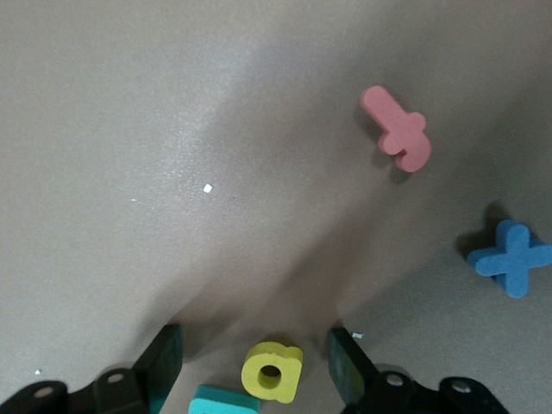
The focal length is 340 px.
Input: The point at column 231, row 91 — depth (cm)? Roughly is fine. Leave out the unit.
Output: 12
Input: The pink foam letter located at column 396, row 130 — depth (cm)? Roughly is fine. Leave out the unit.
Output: 12
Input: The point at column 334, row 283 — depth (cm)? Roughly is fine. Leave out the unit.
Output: 14
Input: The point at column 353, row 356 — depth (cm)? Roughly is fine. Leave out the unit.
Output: 12
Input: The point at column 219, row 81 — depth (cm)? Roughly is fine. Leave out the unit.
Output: 12
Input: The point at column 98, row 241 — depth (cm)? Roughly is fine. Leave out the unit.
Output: 14
